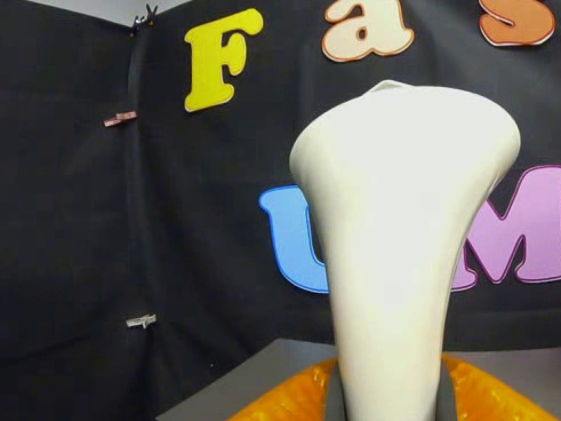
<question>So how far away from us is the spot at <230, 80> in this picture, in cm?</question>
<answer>102 cm</answer>
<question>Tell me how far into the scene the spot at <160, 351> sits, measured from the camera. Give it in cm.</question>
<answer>124 cm</answer>
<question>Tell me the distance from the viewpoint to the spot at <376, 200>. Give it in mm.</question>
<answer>121 mm</answer>
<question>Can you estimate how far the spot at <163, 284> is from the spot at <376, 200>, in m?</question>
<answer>1.23 m</answer>
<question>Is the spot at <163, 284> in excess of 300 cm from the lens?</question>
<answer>nope</answer>
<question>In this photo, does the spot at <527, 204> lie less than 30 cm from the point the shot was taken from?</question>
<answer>nope</answer>
